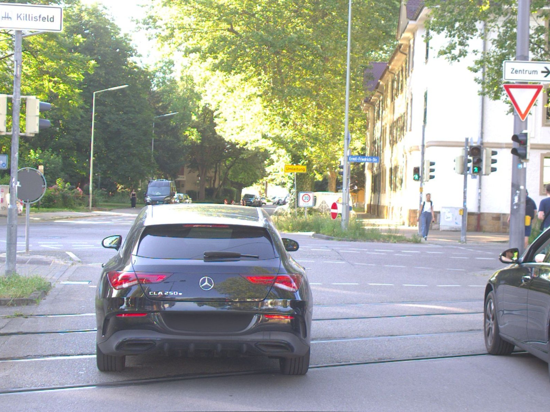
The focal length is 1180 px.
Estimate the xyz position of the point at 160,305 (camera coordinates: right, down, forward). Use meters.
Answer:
(-0.86, 0.74, 8.83)

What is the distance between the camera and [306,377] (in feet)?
31.7

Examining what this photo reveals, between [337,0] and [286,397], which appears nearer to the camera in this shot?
[286,397]

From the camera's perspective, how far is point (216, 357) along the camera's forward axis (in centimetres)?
912

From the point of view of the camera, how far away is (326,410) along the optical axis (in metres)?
8.47

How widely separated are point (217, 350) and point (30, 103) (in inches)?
2018

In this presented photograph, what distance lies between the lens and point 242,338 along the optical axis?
28.7ft

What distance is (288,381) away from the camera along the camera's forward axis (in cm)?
969

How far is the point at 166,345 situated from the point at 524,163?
4406cm

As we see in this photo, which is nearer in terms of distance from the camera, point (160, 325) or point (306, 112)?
point (160, 325)

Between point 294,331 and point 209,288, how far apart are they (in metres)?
0.73

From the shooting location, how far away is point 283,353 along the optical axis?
350 inches

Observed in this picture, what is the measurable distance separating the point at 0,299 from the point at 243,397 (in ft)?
22.1

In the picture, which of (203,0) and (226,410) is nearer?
(226,410)

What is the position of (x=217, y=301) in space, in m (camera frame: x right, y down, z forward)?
(-0.43, 0.71, 8.81)

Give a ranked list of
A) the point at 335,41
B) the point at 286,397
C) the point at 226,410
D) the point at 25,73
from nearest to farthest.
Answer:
1. the point at 226,410
2. the point at 286,397
3. the point at 335,41
4. the point at 25,73

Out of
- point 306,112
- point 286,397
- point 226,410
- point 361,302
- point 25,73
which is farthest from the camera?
point 25,73

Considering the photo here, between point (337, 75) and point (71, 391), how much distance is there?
48.1m

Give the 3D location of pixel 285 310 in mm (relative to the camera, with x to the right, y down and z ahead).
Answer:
(77, 780, 8835)

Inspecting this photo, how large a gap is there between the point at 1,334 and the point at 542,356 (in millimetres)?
5414

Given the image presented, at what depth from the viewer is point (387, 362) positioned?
443 inches

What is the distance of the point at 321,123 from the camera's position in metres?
58.5

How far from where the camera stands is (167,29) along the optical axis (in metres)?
59.9
